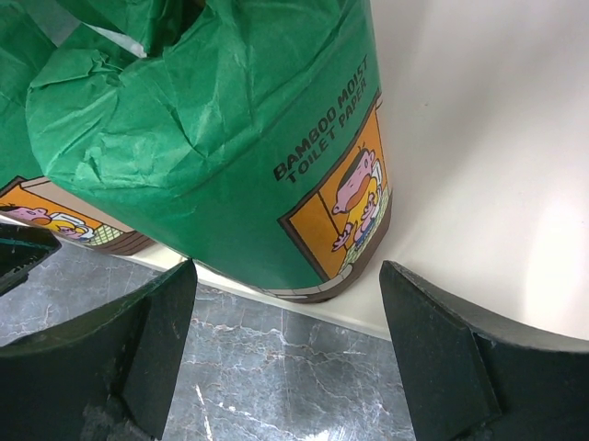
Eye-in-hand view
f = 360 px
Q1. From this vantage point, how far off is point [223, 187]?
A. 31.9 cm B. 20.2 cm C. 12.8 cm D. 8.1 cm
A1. D. 8.1 cm

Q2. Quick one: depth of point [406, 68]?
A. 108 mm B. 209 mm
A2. B. 209 mm

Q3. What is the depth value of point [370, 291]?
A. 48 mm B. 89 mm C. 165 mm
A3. C. 165 mm

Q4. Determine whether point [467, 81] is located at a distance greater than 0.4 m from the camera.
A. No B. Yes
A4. A. No

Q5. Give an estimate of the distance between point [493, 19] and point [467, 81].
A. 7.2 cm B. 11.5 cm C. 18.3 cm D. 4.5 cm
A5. D. 4.5 cm

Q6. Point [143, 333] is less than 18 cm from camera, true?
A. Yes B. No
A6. A. Yes

